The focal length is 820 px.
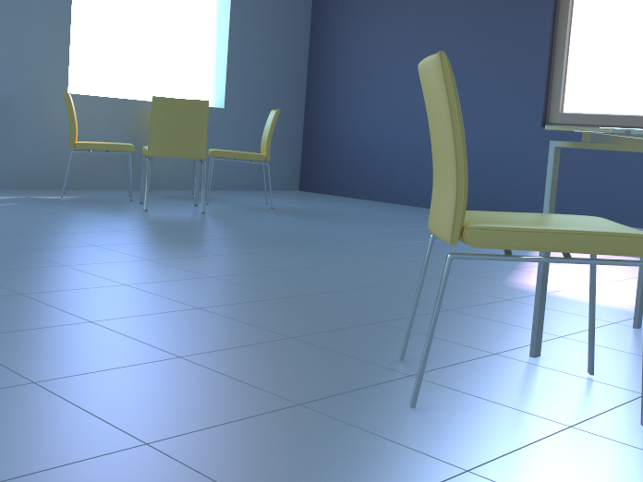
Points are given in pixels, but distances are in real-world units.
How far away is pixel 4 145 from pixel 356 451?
16.2 ft

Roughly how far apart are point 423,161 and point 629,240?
17.3 feet

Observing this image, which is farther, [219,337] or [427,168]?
[427,168]

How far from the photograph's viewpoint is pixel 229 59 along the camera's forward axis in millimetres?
6983

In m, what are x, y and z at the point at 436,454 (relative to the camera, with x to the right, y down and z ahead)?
(0.19, 0.36, 1.41)

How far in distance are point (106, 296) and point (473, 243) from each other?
1291mm

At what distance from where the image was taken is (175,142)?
499cm

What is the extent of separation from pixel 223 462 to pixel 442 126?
76cm

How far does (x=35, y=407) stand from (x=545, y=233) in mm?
998

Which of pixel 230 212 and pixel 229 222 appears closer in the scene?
pixel 229 222

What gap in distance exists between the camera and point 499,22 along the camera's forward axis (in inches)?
245

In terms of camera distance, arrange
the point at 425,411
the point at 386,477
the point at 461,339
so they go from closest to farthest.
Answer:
the point at 386,477 < the point at 425,411 < the point at 461,339

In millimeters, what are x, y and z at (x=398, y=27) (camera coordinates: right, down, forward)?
(656, -1817, 6899)

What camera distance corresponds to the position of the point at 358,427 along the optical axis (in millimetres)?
1507

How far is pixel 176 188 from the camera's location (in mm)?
6779

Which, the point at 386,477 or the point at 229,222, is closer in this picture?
the point at 386,477

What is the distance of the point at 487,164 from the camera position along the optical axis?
20.9 ft

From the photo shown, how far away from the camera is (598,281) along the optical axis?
3.48 metres

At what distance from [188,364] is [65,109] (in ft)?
15.1

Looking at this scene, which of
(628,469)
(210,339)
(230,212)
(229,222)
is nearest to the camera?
(628,469)

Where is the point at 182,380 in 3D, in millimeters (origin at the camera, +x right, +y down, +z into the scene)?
(-287, 288, 1702)

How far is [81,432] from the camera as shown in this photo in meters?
1.38

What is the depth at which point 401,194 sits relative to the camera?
6.96 m
